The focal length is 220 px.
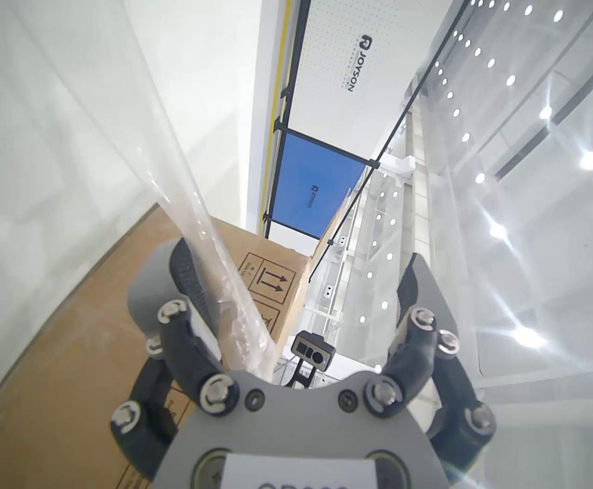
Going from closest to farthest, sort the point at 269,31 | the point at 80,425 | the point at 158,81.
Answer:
the point at 80,425 → the point at 158,81 → the point at 269,31

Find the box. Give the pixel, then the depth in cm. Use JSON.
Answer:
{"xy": [92, 334], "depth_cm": 14.4}

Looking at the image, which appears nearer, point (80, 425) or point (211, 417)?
point (211, 417)

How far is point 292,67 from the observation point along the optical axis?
1.850 metres

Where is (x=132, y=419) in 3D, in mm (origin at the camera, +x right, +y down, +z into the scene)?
(-52, 53, 62)

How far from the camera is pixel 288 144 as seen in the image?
2.418 metres

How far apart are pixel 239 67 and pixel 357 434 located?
0.333 m

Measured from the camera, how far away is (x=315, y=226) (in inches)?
128.87

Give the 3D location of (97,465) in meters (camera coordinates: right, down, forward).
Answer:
(-0.116, 0.124, 0.108)

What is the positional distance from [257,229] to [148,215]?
3320mm

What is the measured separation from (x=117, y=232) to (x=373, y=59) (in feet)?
7.124

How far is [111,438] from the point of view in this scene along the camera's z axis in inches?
4.62

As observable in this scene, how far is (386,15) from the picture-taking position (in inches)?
56.31

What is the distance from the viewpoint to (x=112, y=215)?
6.63 inches

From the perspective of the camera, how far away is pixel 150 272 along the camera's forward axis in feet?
0.281

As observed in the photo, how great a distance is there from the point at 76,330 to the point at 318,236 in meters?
3.292

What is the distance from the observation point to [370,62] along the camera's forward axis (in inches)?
65.93

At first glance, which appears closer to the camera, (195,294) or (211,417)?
(211,417)

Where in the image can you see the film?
[218, 259]
